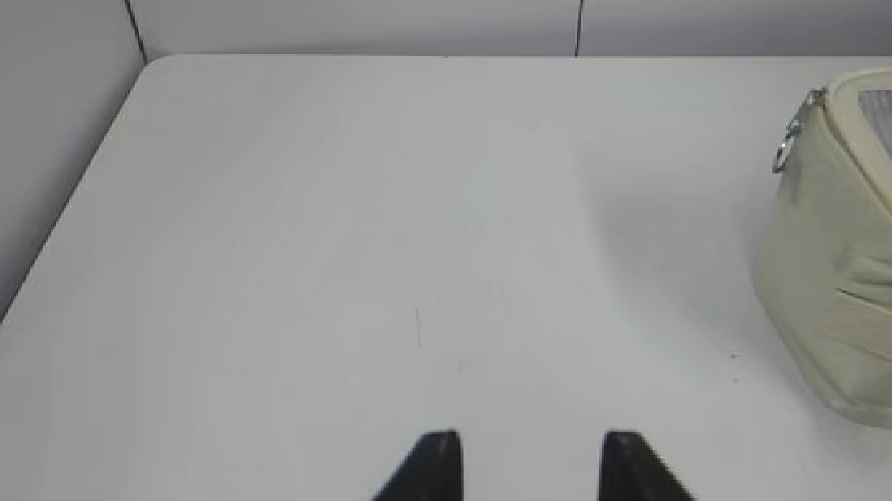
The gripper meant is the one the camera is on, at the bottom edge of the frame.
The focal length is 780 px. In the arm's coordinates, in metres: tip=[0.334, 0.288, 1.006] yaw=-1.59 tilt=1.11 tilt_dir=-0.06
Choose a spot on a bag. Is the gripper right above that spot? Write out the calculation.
Bag: at (889, 266)
Spot straight below the gripper: below the image
Offset right in the image ≈ 0.154 m
Offset up in the image ≈ 0.159 m
Image right, in the arm's axes = (cos(yaw), sin(yaw)) = (cos(-1.59), sin(-1.59)) = (-0.019, -1.000)
Image up, in the arm's axes = (-sin(yaw), cos(yaw)) = (1.000, -0.019)
Move = offset right × image right + offset up × image up = 0.154 × (-0.019, -1.000) + 0.159 × (1.000, -0.019) = (0.156, -0.157) m
Target = tip + move = (0.334, 0.288) + (0.156, -0.157) = (0.490, 0.131) m
Length of the move = √(0.156² + (-0.157)²) = 0.221 m
Lined up (within 0.02 m)? 0.221 ≥ 0.02, so no
